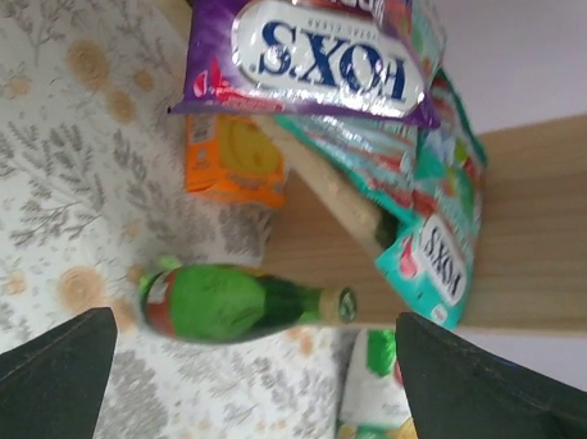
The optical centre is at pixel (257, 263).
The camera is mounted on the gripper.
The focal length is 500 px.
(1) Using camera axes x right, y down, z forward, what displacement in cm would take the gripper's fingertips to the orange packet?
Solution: (-2.0, -11.0, 32.8)
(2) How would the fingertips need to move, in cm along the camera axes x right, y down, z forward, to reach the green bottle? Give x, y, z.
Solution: (-3.3, 1.3, 23.2)
